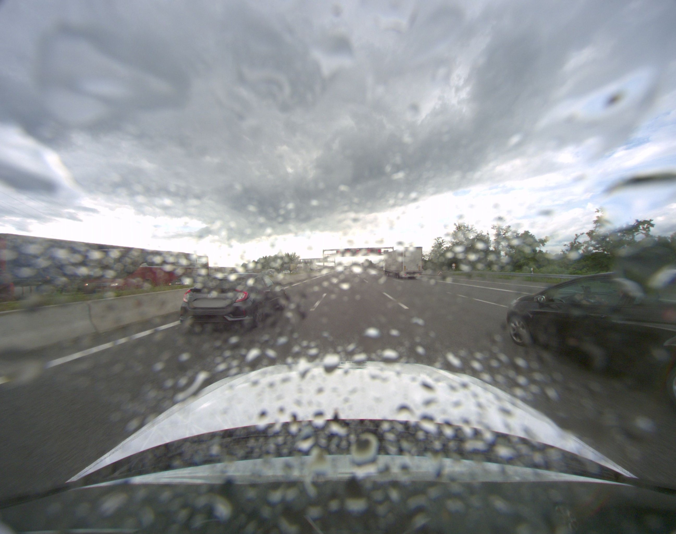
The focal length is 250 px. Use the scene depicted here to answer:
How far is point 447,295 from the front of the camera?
1336 centimetres

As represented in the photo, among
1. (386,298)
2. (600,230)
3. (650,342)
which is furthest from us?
(600,230)

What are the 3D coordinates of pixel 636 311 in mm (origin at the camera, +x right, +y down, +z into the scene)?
(3584, 557, 3090)

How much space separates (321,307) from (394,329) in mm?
4337

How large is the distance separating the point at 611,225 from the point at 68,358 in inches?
1523

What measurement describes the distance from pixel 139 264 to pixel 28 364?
20452mm

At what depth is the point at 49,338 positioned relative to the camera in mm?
5179

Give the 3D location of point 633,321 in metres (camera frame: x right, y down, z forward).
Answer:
(3.36, 0.63, 2.93)

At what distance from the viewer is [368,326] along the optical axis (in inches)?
257

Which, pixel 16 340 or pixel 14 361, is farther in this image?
pixel 16 340

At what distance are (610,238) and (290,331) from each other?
35702 millimetres

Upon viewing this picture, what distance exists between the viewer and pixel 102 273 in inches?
732

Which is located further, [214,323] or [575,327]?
[214,323]

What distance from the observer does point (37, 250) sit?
16.1 m

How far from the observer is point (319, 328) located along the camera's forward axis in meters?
6.43

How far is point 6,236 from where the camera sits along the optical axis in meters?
15.2

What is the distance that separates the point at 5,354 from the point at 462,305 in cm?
1172

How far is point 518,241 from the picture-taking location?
44.6m

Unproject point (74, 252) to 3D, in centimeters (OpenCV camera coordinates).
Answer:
(-1942, -95, 1830)

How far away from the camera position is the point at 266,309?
756 cm

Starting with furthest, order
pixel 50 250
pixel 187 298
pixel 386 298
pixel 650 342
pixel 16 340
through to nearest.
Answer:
pixel 50 250
pixel 386 298
pixel 16 340
pixel 187 298
pixel 650 342

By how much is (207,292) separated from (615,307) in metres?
6.06

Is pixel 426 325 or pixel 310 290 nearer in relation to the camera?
pixel 426 325
